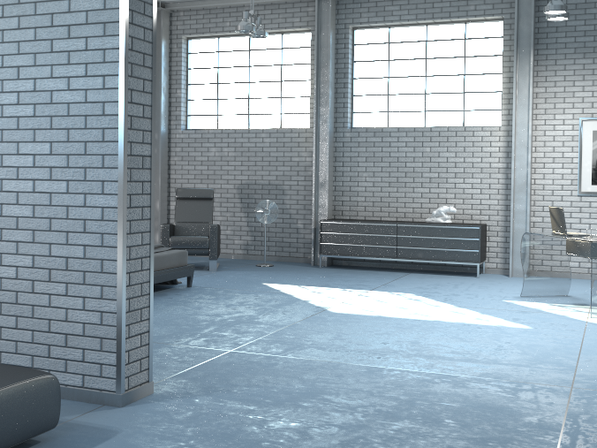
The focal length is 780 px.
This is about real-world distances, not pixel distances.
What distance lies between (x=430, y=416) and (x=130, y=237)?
1.89 metres

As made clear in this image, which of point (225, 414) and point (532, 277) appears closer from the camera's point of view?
point (225, 414)

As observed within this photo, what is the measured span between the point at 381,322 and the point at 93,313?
127 inches

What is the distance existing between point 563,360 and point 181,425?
2.94m

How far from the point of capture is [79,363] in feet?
14.5

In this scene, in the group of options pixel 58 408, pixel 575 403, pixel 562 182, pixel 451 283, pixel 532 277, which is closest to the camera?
pixel 58 408

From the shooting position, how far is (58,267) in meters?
4.43

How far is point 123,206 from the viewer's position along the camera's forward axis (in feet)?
13.9

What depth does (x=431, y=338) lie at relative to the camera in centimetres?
627

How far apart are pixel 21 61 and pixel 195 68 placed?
26.9 ft

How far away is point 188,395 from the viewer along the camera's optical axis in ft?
15.0

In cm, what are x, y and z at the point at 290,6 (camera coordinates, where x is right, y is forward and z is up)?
(-11, 1164, 326)

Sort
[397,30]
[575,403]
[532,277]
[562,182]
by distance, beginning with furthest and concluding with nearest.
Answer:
[397,30] → [562,182] → [532,277] → [575,403]

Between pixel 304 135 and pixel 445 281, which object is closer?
pixel 445 281

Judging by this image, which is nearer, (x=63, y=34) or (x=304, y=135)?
(x=63, y=34)

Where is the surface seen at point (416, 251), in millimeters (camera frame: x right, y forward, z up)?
(1589, 10563, -367)

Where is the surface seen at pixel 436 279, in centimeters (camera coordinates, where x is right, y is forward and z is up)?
(176, 1000, -71)

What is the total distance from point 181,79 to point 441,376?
27.9 feet

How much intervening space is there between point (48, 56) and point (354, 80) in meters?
7.56

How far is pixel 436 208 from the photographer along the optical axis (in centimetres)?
1095

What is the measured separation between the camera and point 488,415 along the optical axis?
425 centimetres

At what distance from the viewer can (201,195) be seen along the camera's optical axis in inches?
439

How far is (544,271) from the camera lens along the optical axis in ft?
28.2
